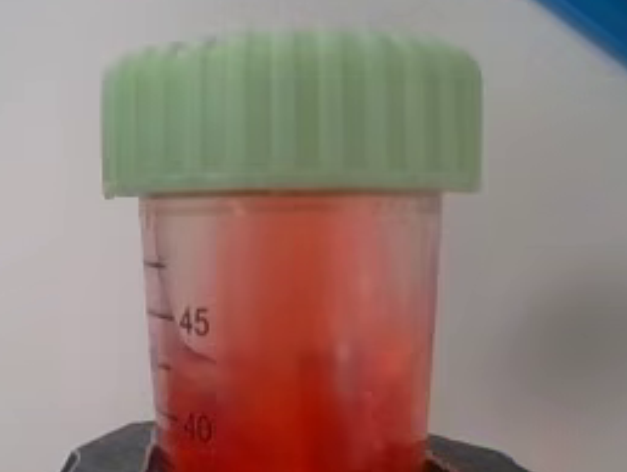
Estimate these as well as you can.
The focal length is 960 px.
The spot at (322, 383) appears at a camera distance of 8.0 cm.
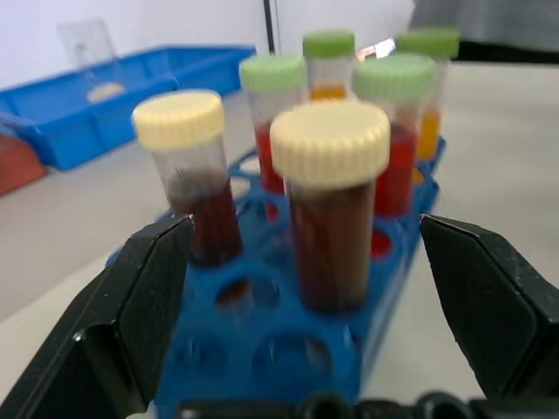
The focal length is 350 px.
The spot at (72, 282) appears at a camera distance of 23.1 cm.
